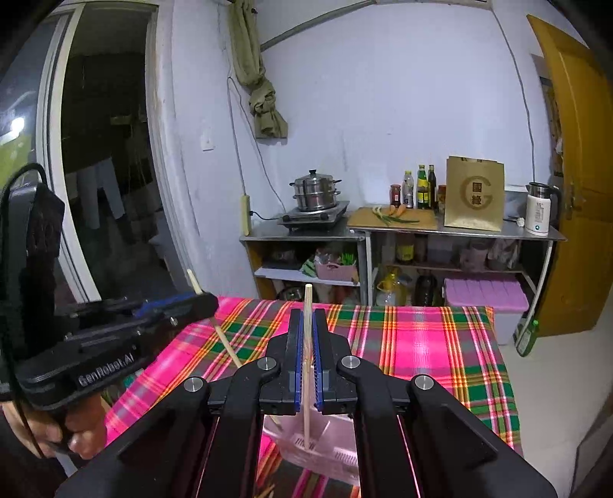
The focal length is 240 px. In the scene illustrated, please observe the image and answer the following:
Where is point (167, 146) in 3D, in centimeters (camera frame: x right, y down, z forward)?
(-68.8, -55.3, 93.7)

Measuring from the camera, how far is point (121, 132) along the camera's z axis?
1.861 metres

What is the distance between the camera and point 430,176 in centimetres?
118.8

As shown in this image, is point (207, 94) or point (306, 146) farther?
point (306, 146)

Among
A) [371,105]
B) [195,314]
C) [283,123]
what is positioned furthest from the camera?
[283,123]

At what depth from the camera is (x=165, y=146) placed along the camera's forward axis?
3.064 ft

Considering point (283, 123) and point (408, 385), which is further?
point (283, 123)

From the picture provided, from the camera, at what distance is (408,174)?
4.137 ft

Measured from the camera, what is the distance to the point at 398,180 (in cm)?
132.1

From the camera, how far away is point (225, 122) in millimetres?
1159

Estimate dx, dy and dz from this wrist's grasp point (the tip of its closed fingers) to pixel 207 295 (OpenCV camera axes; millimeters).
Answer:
(-70, -9, 27)

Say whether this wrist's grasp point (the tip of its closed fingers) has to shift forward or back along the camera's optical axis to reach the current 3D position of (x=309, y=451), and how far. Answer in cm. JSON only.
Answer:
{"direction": "forward", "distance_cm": 6.2}

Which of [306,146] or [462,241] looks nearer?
[462,241]

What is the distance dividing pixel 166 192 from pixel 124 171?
1852mm

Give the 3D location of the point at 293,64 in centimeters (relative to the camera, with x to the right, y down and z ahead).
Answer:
(-7.8, -132.5, 122.0)

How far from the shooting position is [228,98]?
1.136 m

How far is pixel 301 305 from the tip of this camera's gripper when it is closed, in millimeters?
520

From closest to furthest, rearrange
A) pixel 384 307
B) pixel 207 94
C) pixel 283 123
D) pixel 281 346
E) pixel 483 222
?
1. pixel 281 346
2. pixel 384 307
3. pixel 483 222
4. pixel 207 94
5. pixel 283 123

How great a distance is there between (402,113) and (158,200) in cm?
272.1

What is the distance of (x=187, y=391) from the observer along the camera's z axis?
62mm

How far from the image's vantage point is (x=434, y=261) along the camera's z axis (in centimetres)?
129.5

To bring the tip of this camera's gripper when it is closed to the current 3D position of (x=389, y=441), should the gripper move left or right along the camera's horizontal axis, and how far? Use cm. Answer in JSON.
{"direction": "right", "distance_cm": 2.1}

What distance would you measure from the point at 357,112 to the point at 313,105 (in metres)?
0.296

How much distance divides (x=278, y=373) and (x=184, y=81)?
4.509 ft

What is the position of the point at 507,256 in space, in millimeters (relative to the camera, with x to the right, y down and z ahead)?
(1221, -7, 1035)

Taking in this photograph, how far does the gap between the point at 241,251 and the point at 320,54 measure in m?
1.420

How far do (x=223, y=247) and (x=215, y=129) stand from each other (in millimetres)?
678
